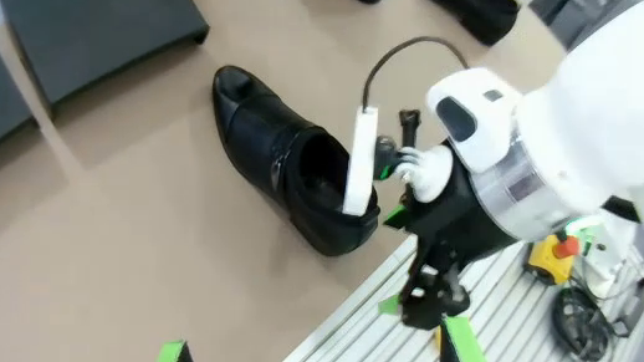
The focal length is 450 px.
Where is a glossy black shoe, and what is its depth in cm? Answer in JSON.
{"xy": [290, 162], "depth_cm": 46.5}
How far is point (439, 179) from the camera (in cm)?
29.1
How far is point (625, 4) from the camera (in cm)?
171.7
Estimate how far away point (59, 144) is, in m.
0.48
